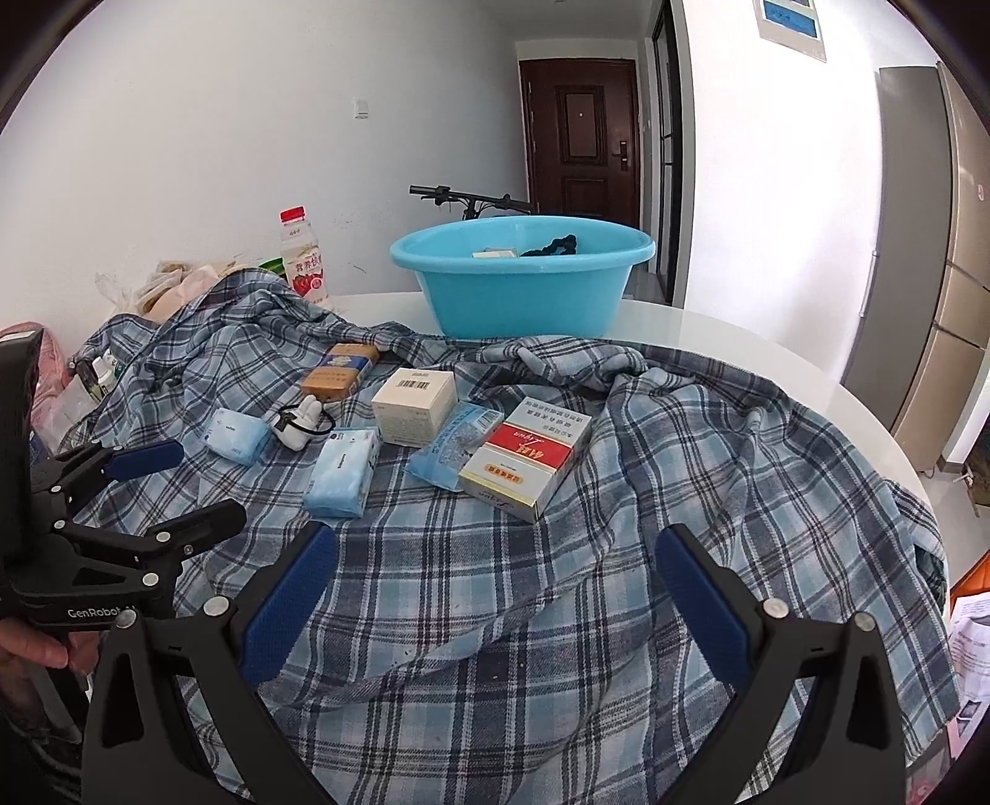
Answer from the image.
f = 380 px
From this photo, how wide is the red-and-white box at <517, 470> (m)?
0.057
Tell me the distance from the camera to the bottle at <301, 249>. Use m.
0.496
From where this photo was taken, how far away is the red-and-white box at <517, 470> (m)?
0.236
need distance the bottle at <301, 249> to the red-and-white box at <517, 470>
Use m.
0.501
